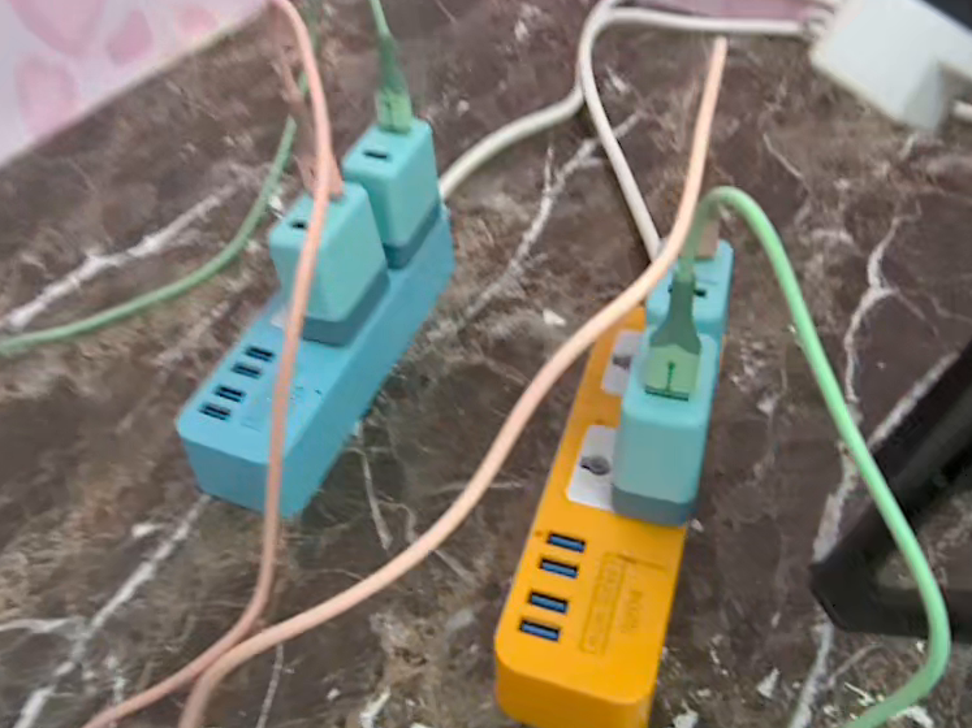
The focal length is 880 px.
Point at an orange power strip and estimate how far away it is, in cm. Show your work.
Position in the image: (594, 585)
Edges: (536, 513), (684, 543)
Size in the image = √((684 - 536)² + (543 - 513)²) = 151 px
Physical size ≈ 4.9 cm
Depth = focal length · physical size / size in the image = 880 · 4.9 / 151 = 28.6 cm
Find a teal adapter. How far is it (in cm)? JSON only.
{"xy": [662, 428], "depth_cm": 25.8}
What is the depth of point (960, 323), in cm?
38.4
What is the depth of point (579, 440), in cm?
31.4
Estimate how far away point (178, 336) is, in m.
0.407
